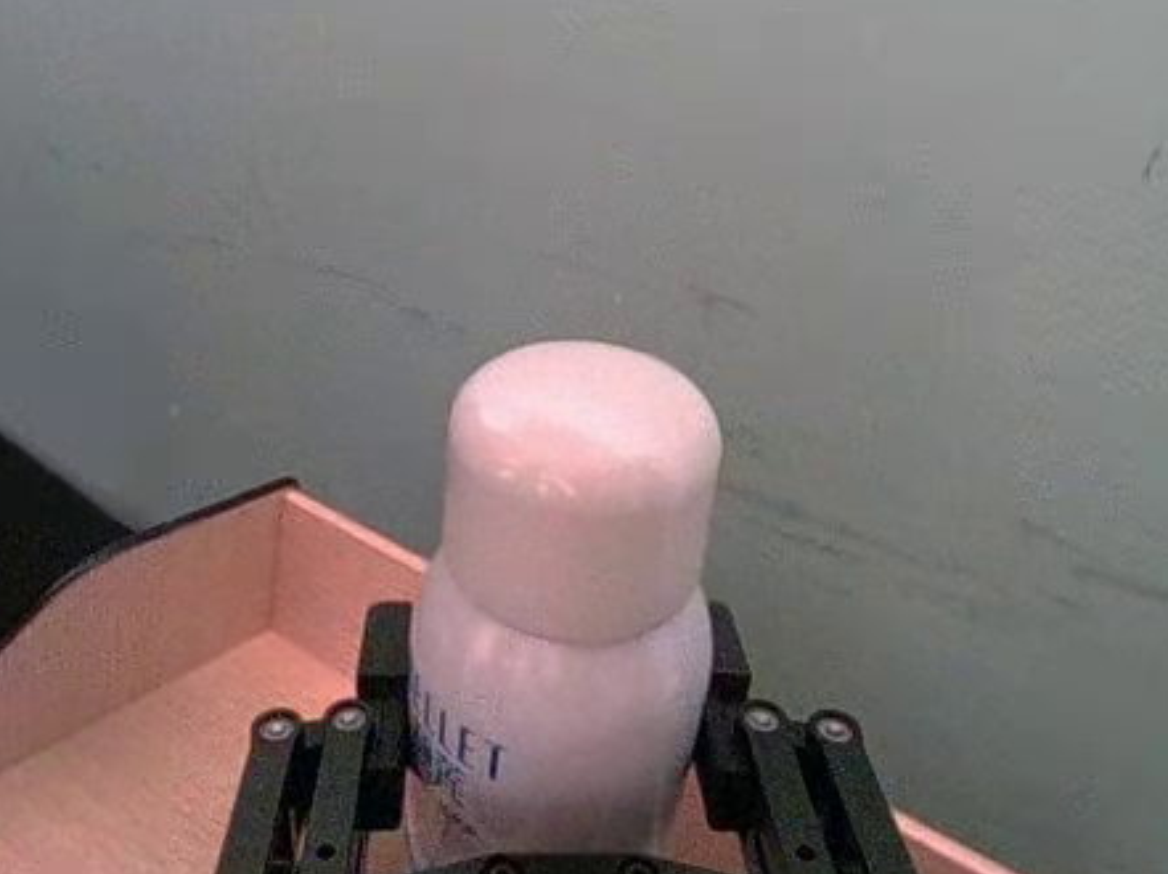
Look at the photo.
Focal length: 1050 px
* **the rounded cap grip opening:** 31 mm
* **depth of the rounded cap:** 118 mm
